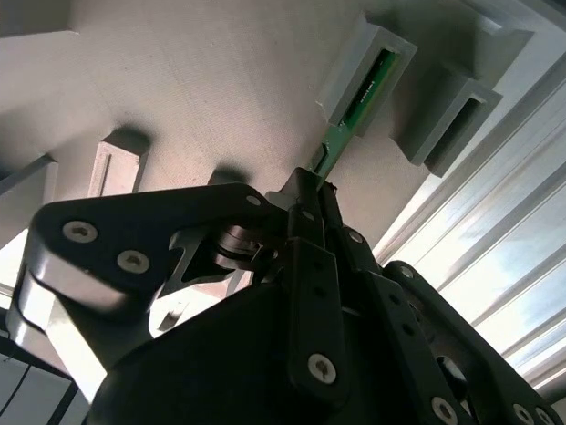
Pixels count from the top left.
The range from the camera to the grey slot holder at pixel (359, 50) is 5 inches.
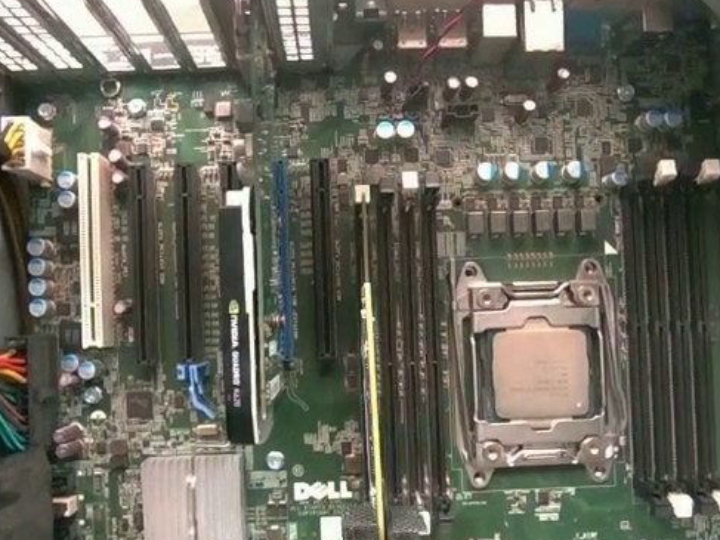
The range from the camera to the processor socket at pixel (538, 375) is 10 inches.
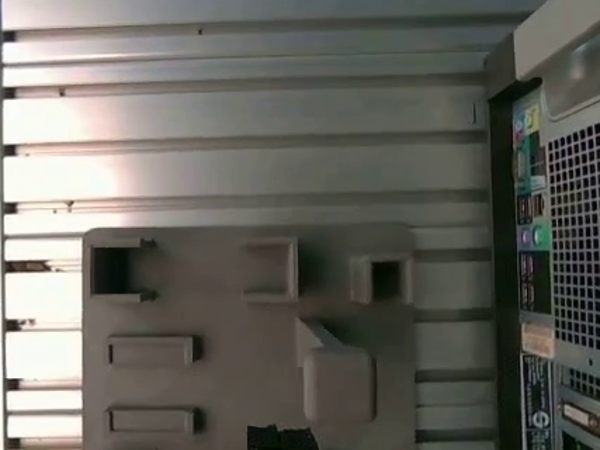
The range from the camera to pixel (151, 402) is 14 inches.
